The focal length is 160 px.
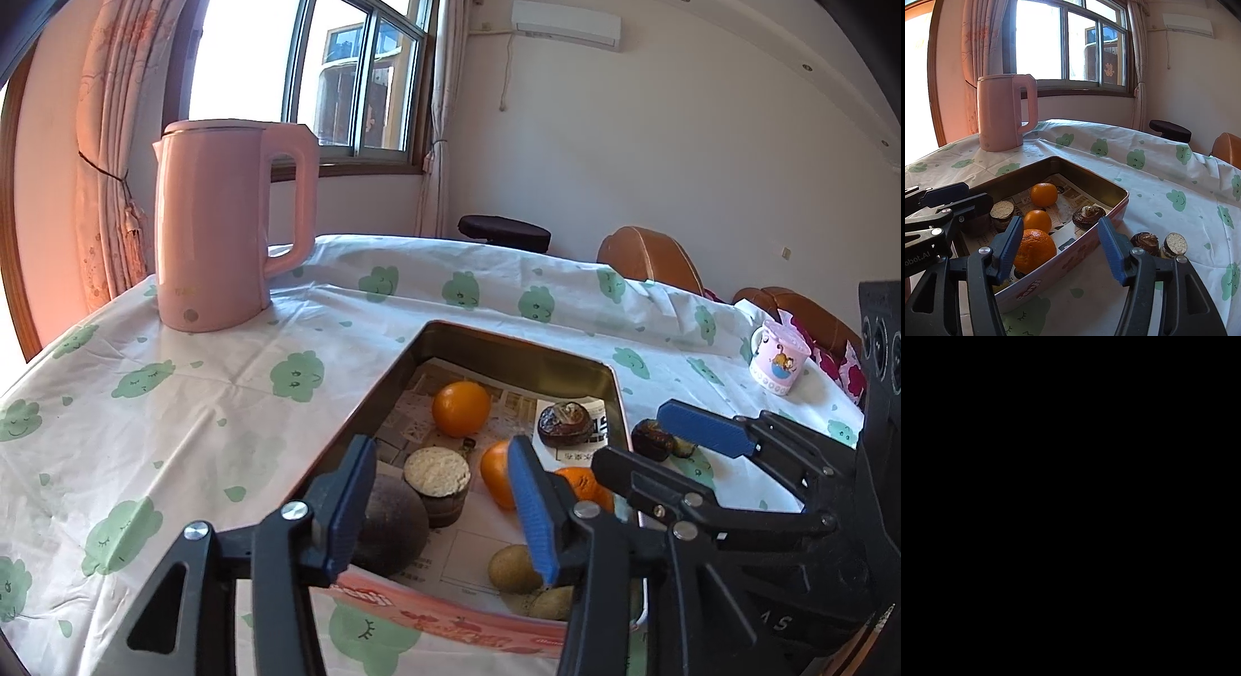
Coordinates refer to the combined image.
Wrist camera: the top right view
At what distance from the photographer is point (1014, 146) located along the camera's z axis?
42.7cm

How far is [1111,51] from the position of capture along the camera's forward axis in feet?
5.405

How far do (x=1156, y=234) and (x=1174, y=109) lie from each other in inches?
93.88

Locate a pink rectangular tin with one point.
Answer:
[1112,214]

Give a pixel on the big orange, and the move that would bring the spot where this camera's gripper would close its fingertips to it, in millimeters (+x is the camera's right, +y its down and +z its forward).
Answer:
(1035,250), offset (-22, 25, -7)

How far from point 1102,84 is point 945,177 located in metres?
1.833

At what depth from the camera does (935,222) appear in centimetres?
6.8

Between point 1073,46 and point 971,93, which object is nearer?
point 971,93

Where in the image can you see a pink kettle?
(1006,112)

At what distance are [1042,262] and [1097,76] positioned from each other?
75.73 inches

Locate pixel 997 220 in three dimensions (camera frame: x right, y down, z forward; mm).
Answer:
(-86, 60, 161)

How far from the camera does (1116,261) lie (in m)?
0.073

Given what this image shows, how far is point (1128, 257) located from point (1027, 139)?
45.4cm

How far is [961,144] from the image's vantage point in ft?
1.318

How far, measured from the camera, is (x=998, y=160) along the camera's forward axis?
1.153 feet

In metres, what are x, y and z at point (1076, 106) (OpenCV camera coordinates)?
(0.041, -0.592, 1.461)

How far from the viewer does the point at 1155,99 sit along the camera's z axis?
201.8 cm

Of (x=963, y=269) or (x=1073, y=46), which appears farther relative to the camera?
(x=1073, y=46)

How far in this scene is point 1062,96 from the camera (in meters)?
1.309

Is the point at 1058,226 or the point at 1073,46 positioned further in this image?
the point at 1073,46
